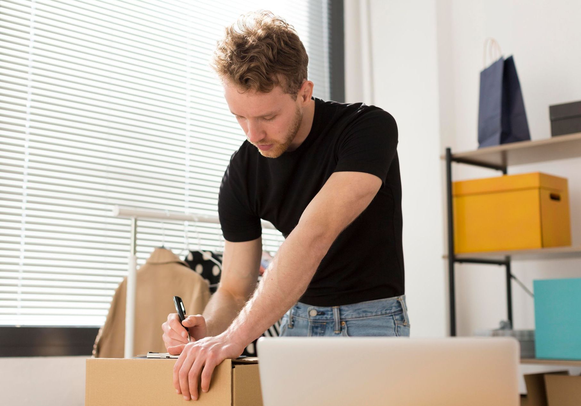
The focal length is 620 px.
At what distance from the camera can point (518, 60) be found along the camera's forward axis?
2.71 meters

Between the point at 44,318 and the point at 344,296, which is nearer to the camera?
the point at 344,296

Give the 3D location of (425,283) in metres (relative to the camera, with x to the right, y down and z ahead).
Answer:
(0.61, 0.36, 2.79)

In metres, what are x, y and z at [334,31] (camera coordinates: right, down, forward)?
(0.23, -0.88, 3.19)

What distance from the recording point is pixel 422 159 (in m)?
2.86

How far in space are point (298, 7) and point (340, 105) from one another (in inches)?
67.5

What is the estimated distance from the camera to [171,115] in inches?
97.3

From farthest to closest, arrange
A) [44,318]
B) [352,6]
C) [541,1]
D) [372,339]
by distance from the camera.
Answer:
1. [352,6]
2. [541,1]
3. [44,318]
4. [372,339]

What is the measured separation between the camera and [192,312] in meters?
1.94

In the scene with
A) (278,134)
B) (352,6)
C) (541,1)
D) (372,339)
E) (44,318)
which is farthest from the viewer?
(352,6)

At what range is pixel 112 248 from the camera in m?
2.22

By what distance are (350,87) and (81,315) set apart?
5.77 ft

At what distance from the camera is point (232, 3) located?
110 inches

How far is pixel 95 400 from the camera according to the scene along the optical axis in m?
1.06

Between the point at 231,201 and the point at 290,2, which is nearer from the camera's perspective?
the point at 231,201

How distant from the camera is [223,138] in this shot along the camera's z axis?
2.66 m

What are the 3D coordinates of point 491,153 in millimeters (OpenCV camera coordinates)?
(792, -193, 2443)

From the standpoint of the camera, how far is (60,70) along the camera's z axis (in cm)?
217

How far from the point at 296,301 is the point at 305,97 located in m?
0.50

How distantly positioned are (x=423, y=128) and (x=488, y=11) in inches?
23.7

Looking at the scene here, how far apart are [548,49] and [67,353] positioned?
2.23 metres

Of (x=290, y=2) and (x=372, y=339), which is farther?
(x=290, y=2)

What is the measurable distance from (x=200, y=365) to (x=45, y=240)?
132 cm
